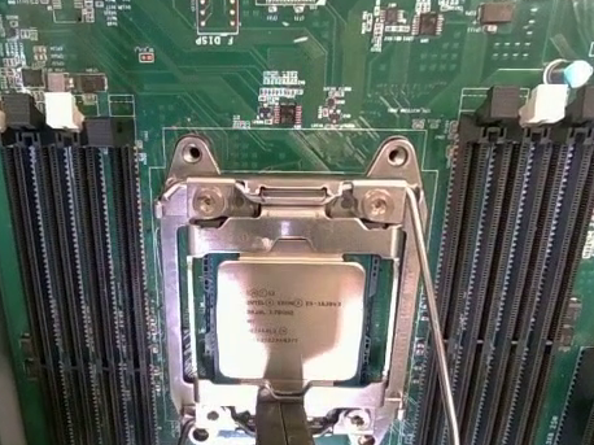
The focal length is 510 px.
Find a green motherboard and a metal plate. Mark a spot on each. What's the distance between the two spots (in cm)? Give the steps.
Green motherboard: pixel (296, 62), depth: about 13.2 cm
Metal plate: pixel (289, 313), depth: about 15.0 cm
Difference in the image plane: about 6.6 cm
Depth difference = 15.0 - 13.2 = 1.8 cm
Total distance = sqrt(difference in the image plane^2 + depth difference^2) = sqrt(6.6^2 + 1.8^2) = 6.8 cm
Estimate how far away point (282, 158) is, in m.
0.142
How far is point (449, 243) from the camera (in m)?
0.144
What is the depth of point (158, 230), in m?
0.149
